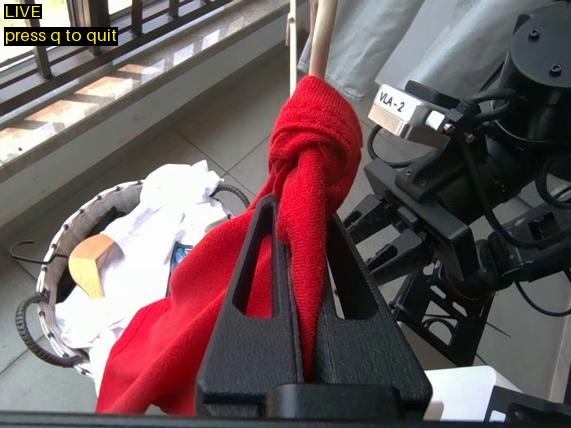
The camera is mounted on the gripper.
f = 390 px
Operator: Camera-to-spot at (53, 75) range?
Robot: Approximately 804 millimetres.
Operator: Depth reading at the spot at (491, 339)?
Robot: Approximately 1293 millimetres.
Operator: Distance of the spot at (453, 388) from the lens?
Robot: Approximately 400 millimetres.
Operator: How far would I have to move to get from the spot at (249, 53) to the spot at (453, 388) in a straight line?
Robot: Approximately 1263 millimetres.
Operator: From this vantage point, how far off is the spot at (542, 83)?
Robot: Approximately 229 millimetres.
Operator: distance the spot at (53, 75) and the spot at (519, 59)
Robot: Approximately 881 millimetres.
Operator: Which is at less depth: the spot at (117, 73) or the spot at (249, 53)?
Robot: The spot at (117, 73).
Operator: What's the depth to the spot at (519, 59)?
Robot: Approximately 236 millimetres.
